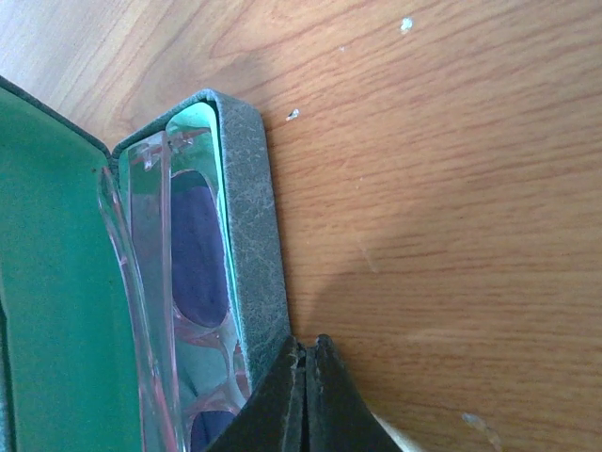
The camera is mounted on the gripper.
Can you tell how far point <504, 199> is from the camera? Around 6.9 cm
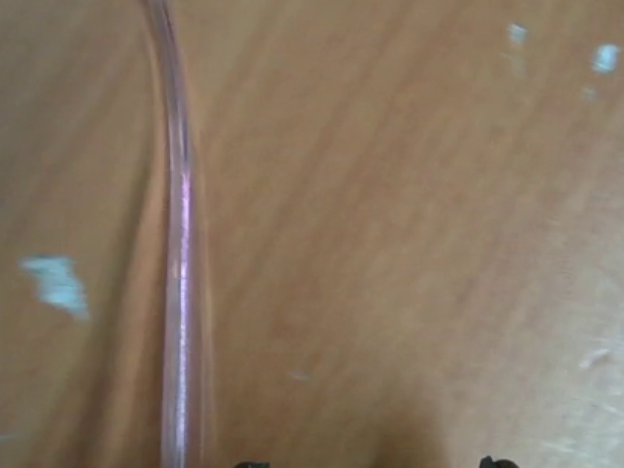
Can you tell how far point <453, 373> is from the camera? Around 10.6 cm
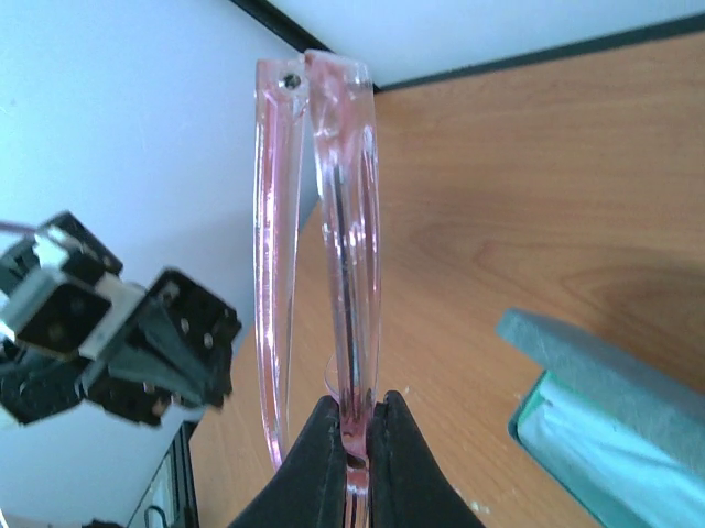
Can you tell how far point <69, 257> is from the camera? Around 24.2 cm
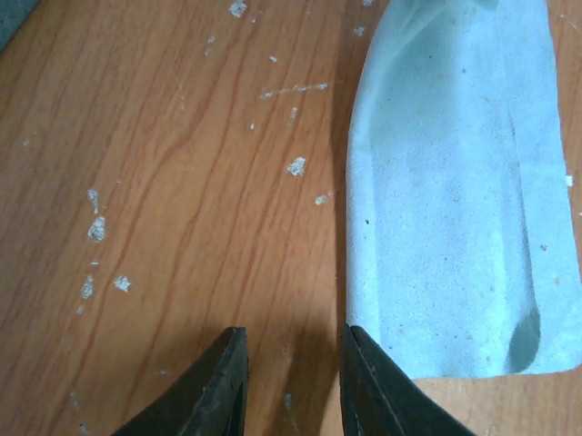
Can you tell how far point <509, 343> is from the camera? Around 10.7 cm
